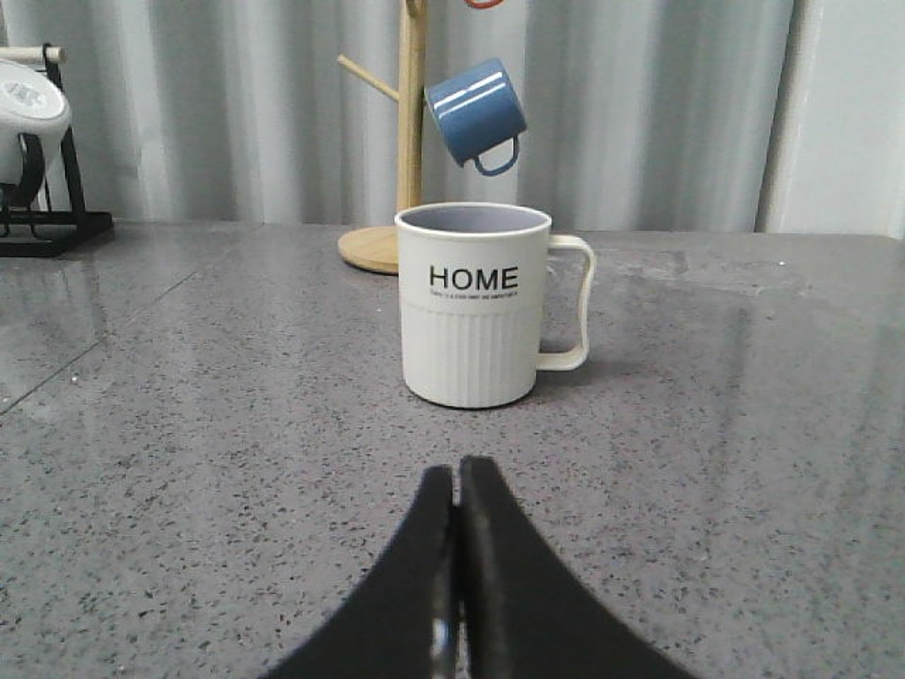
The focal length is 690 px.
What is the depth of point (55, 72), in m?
0.628
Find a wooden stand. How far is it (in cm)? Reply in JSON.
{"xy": [369, 248], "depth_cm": 63.3}
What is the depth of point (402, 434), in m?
0.351
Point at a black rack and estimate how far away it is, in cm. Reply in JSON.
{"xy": [43, 244], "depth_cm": 62.1}
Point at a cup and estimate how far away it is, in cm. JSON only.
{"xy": [473, 258], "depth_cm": 34.1}
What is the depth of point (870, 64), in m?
0.714
